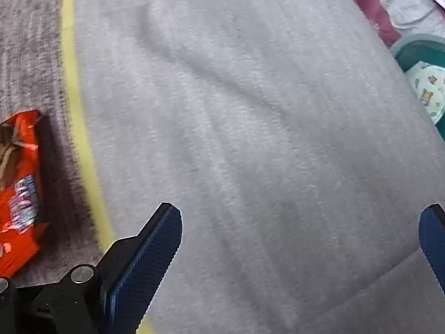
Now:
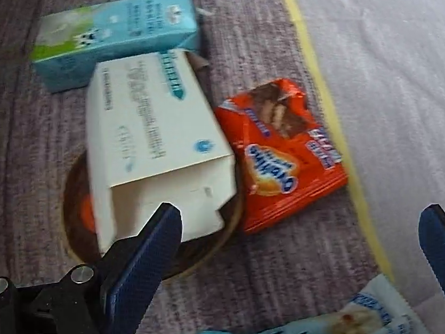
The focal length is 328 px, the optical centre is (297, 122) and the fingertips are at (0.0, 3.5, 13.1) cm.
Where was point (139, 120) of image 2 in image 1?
out of view
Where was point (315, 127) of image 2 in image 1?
[24, 175]
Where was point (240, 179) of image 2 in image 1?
out of view
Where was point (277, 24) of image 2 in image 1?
[44, 38]
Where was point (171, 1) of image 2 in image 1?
out of view
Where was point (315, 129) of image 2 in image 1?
[22, 180]
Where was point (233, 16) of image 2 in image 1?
[5, 41]
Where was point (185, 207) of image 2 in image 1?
out of view
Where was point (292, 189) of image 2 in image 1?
out of view
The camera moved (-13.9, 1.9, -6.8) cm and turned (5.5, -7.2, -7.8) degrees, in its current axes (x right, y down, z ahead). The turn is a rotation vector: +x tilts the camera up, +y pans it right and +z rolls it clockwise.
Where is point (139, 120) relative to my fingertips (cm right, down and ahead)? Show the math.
Match in image 1: out of view, so can't triangulate
Estimated depth ≈ 15.8 cm
Right of the camera ≈ -8.3 cm
Down from the camera ≈ -0.1 cm
Offset = (right, down, depth) − fingertips = (-8.3, -0.1, 15.8) − (0.0, 3.5, 13.1) = (-8.3, -3.6, 2.7) cm
Between the fingers? no
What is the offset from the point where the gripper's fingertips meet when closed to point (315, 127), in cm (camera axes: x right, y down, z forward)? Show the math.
Match in image 1: (24, 175)
Lens distortion: too large to triangulate
Estimated depth ≈ 20.5 cm
Right of the camera = (x − centre x) × depth / focal length = (315 − 297) × 20.5 / 328 = 1.1 cm
Down from the camera = (y − centre y) × depth / focal length = (127 − 122) × 20.5 / 328 = 0.3 cm
Offset = (right, down, depth) − fingertips = (1.1, 0.3, 20.5) − (0.0, 3.5, 13.1) = (1.1, -3.2, 7.4) cm
Between the fingers? no
